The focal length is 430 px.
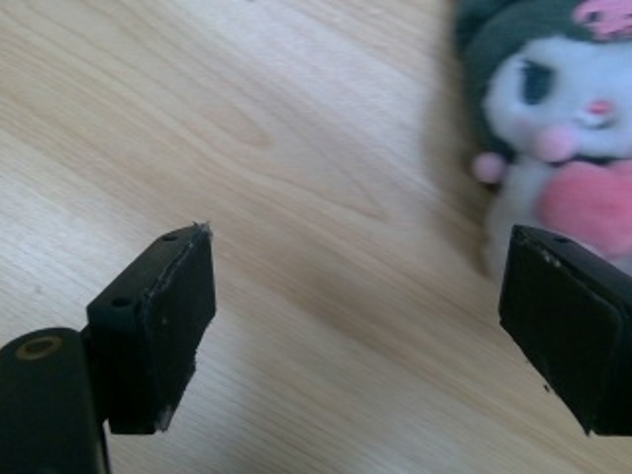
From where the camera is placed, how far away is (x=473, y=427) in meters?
0.15

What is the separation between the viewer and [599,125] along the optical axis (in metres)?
0.11

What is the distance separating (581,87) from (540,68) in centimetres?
1.2

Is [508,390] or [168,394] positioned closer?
[168,394]

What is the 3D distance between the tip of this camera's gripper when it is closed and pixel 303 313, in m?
0.04

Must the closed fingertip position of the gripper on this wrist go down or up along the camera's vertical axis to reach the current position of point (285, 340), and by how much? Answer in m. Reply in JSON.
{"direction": "down", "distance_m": 0.029}

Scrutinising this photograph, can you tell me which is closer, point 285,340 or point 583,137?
point 583,137

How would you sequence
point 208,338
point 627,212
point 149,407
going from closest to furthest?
point 149,407 → point 627,212 → point 208,338

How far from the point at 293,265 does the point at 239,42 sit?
0.268ft

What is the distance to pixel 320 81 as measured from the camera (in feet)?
0.50

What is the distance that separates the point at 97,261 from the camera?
14.6 cm

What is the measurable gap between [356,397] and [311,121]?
0.321ft

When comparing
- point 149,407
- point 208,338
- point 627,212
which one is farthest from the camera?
point 208,338

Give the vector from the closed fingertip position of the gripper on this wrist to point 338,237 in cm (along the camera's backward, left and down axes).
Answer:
(-3.8, 0.3, -0.6)

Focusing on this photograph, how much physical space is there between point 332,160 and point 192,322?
84 millimetres

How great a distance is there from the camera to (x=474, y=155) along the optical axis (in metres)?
0.15

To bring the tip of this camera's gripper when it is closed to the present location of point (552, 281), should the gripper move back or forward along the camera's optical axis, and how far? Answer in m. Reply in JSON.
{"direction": "back", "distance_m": 0.031}

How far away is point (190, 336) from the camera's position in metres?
0.09

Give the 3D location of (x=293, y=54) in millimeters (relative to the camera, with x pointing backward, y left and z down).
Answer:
(-154, 8, -66)

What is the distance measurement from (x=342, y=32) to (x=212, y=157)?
0.07 metres

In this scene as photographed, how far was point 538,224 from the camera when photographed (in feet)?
0.37

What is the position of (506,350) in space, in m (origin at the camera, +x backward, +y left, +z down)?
(-0.151, -0.068, 0.040)

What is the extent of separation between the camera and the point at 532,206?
0.377 feet

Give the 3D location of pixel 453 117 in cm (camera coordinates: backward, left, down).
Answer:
(-15.5, -5.0, -4.4)

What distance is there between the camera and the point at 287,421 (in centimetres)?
14.6

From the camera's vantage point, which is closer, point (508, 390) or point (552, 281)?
point (552, 281)

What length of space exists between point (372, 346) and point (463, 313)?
34 mm
